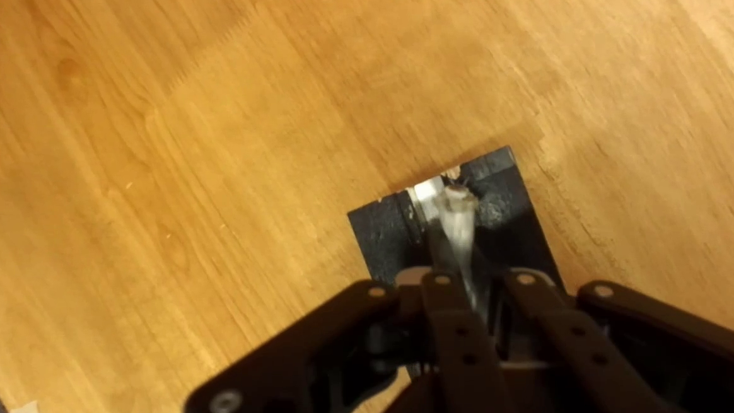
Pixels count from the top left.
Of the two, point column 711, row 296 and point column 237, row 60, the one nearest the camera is point column 711, row 296.
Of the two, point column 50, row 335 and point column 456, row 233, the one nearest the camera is point column 456, row 233.
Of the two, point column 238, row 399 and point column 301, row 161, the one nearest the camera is point column 238, row 399.
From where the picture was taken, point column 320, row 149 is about 0.248 meters away.
